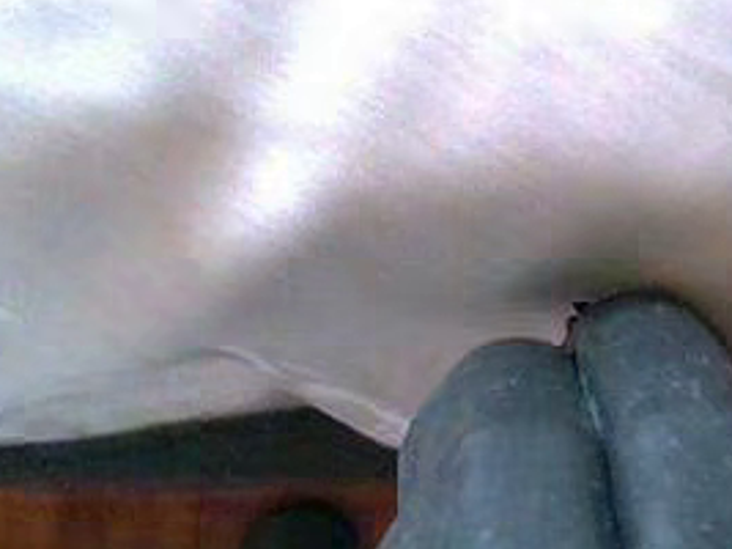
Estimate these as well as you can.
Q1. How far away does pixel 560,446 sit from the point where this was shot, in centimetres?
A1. 6.4 cm

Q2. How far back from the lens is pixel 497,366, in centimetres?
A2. 7.6 cm

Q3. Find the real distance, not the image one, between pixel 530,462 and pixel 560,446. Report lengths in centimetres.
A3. 0.2 cm

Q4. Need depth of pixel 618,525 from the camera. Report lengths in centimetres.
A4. 6.0 cm

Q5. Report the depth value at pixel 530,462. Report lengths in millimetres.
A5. 64 mm

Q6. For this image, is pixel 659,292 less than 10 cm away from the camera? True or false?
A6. true

